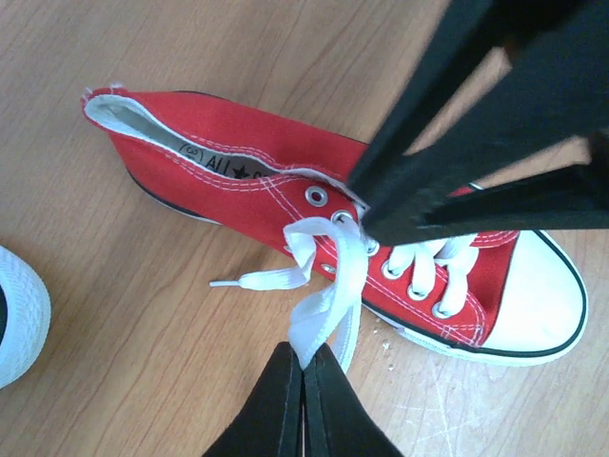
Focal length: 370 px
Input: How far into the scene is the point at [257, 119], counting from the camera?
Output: 18.3 centimetres
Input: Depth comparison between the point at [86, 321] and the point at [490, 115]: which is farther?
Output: the point at [86, 321]
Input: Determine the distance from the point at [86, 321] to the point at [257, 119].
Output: 14.3 centimetres
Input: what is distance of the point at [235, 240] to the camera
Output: 21.3 centimetres
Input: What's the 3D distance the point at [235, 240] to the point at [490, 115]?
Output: 16.0 centimetres
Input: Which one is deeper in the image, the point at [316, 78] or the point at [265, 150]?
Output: the point at [316, 78]
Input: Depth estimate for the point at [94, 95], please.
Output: 14.2 centimetres
